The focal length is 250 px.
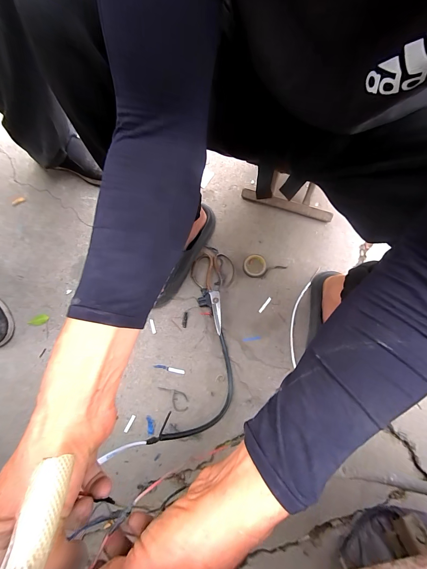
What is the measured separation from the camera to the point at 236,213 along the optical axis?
680mm

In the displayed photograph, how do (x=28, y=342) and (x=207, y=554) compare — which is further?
(x=28, y=342)

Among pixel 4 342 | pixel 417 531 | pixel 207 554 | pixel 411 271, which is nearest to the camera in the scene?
pixel 207 554

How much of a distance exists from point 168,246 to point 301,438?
0.604ft

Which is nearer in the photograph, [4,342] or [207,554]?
[207,554]

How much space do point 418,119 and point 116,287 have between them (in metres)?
0.396

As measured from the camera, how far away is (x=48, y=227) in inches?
26.60

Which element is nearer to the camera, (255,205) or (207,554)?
(207,554)

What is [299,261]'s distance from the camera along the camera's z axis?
63.9cm

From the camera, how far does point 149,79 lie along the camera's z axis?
198 millimetres

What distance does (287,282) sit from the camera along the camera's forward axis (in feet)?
2.053

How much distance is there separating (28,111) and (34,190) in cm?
26.0

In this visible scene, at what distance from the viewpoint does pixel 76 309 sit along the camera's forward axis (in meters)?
0.202

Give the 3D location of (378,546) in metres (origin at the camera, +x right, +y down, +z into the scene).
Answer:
(0.317, 0.504, 0.482)

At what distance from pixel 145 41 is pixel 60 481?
29.4cm

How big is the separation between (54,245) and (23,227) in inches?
3.87

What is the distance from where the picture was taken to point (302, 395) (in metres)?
0.187

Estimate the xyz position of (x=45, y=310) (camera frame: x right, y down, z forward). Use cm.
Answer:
(-41.3, 6.3, 61.5)

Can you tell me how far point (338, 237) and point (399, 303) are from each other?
1.694 ft

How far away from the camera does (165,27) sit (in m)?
0.181

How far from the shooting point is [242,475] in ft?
0.566

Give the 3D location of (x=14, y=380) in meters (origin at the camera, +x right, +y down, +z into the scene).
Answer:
(-0.465, 0.225, 0.586)

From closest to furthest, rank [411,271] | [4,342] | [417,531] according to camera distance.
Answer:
[411,271] → [417,531] → [4,342]
